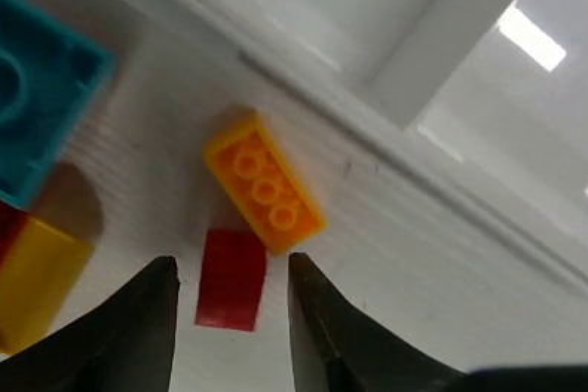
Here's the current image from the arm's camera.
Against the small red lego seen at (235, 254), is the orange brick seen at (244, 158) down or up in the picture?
up
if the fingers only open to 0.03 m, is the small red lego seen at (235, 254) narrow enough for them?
Yes.
